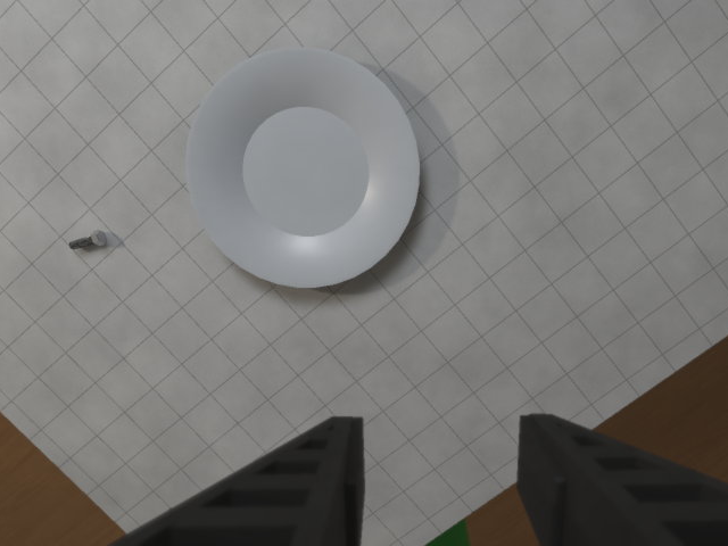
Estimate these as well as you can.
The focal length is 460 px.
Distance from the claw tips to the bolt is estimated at 31.1cm.
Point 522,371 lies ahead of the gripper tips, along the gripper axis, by 22.7cm.
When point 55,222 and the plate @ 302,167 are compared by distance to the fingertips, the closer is the plate.
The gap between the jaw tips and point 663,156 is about 29.2cm.
